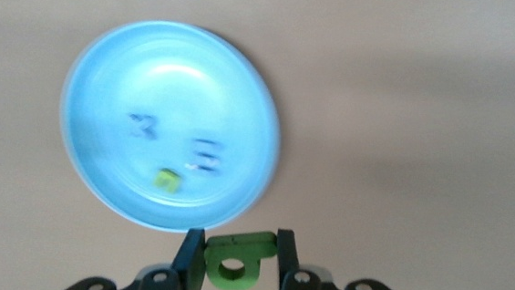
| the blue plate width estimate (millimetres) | 202 |
